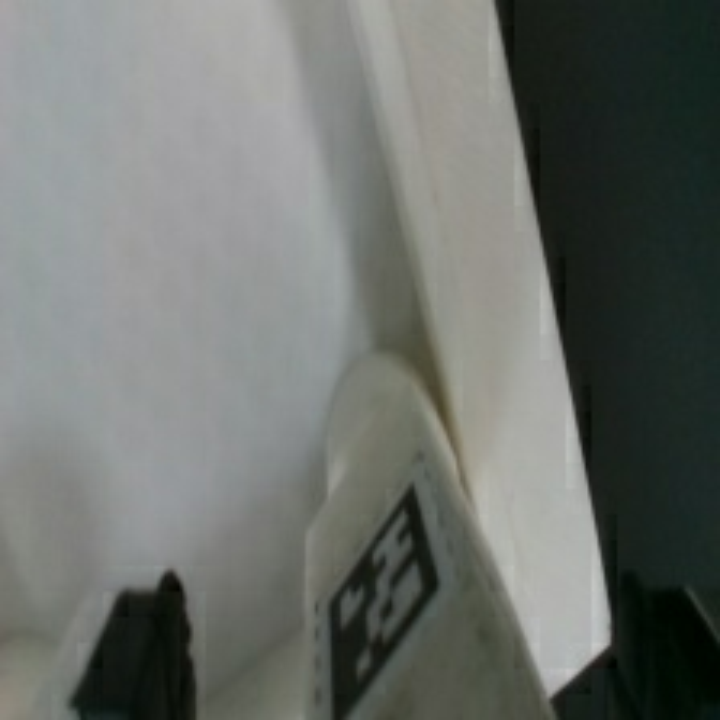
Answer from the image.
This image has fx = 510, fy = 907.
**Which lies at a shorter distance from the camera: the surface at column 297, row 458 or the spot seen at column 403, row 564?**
The spot seen at column 403, row 564 is in front.

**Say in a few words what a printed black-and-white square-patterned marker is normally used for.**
helping a camera identify and locate things

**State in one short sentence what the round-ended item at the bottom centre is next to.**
It is next to the long, straight white edge on its right.

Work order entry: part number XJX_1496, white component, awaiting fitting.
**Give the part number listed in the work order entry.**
XJX_1496

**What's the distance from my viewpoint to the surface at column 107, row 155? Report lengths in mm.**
131 mm.

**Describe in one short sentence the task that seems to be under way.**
A gripper seems to be positioning a white part against the edge of a larger white piece.

